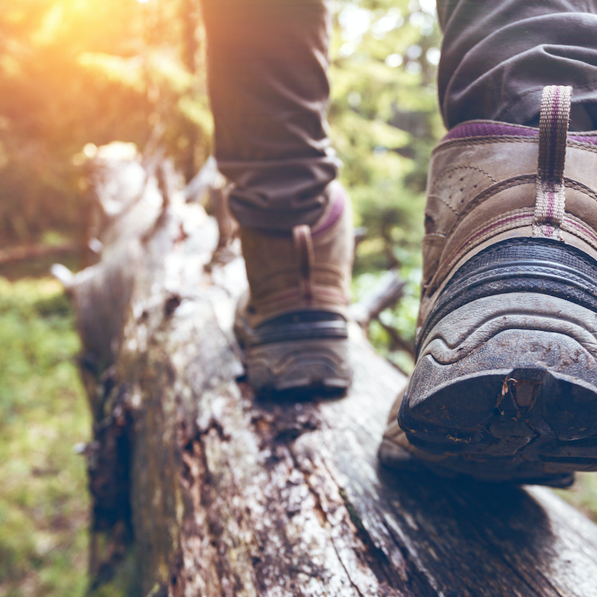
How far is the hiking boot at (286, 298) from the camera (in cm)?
40.6
